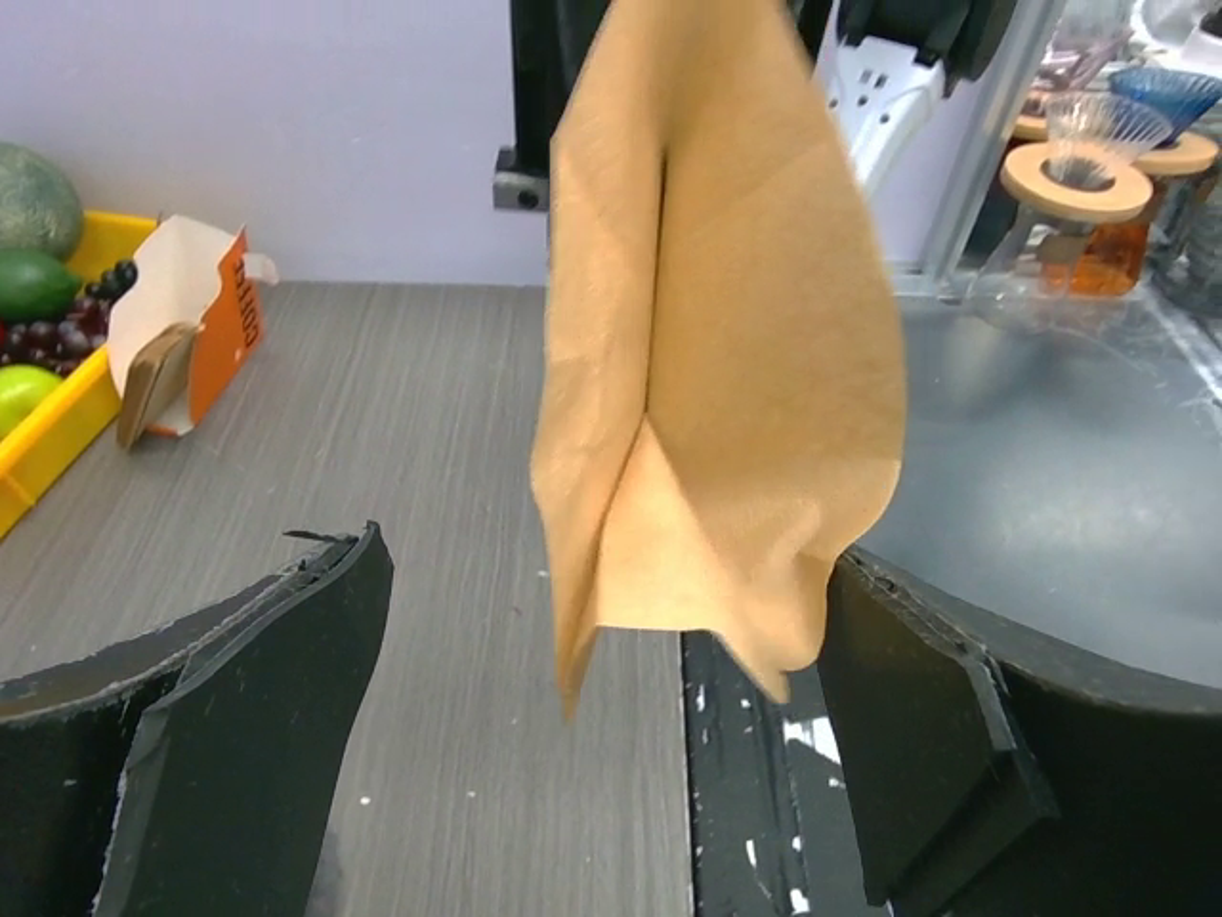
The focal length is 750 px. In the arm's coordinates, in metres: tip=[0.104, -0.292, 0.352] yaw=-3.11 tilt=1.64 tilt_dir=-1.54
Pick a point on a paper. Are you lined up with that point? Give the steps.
Paper: pixel (718, 444)
Spot straight below the gripper: (595, 554)
Error right in the picture ≈ 0.022 m
Error up in the picture ≈ 0.004 m
Picture right, in the arm's axes = (cos(yaw), sin(yaw)) = (cos(-3.11), sin(-3.11)) = (-1.000, -0.032)
Picture up, in the arm's axes = (-sin(yaw), cos(yaw)) = (0.032, -1.000)
Move = error right * picture right + error up * picture up = 0.022 * (-1.000, -0.032) + 0.004 * (0.032, -1.000) = (-0.022, -0.005) m
Target = tip + move = (0.104, -0.292) + (-0.022, -0.005) = (0.082, -0.297) m
Length of the move = sqrt((-0.022)^2 + (-0.005)^2) = 0.023 m
Lined up (within 0.02 m)? 0.023 >= 0.02, so no
